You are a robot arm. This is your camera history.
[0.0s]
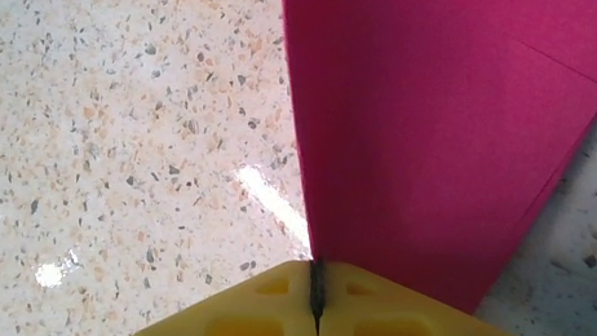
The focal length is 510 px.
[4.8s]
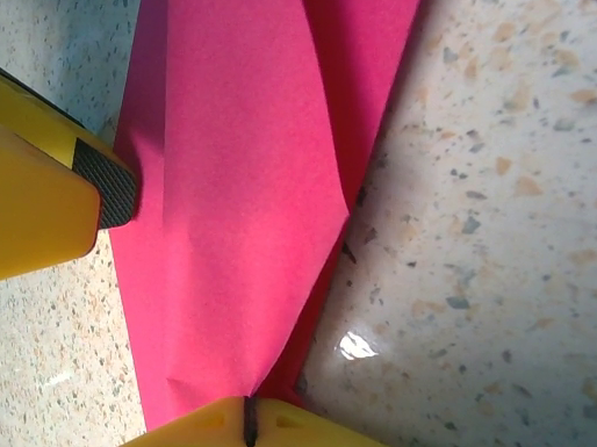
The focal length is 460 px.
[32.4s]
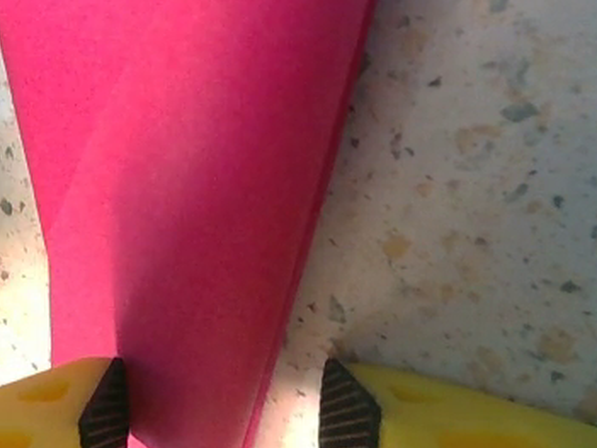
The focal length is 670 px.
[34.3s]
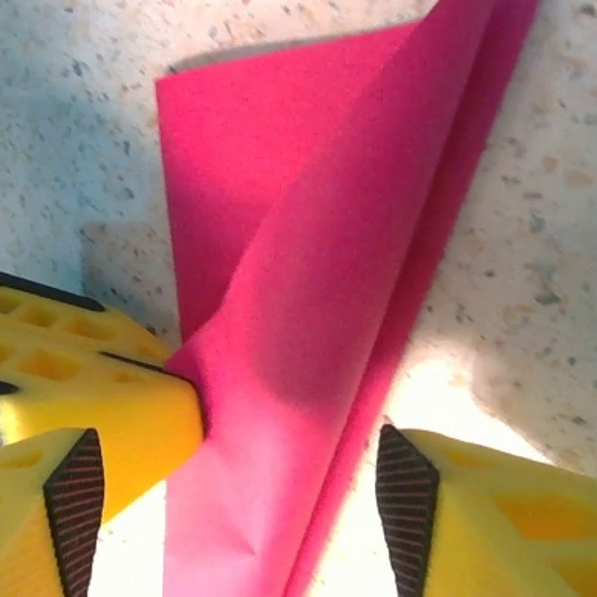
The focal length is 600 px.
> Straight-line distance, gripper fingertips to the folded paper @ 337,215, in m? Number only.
0.041
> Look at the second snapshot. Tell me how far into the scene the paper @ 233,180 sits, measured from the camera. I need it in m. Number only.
0.087
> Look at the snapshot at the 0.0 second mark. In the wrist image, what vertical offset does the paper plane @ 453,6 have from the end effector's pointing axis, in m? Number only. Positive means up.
0.045
